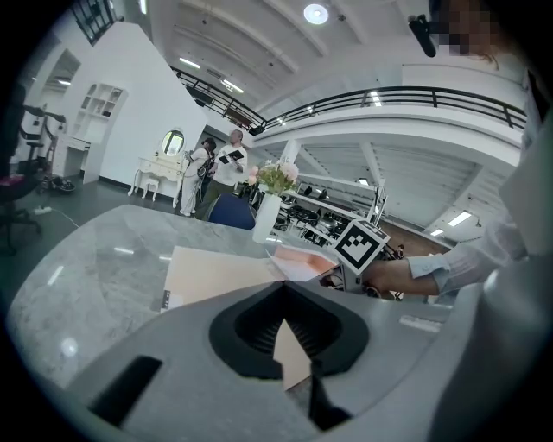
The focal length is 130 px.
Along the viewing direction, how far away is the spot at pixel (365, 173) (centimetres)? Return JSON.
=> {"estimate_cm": 321.9}
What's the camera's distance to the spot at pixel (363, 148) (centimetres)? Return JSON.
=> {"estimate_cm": 202.0}
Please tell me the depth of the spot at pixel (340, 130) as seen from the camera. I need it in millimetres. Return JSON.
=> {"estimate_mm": 1844}
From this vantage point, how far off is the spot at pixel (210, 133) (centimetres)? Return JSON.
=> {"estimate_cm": 404.4}
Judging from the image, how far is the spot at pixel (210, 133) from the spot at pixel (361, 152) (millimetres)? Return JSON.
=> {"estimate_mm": 5004}
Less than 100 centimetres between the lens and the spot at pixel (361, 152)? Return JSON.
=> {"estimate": false}
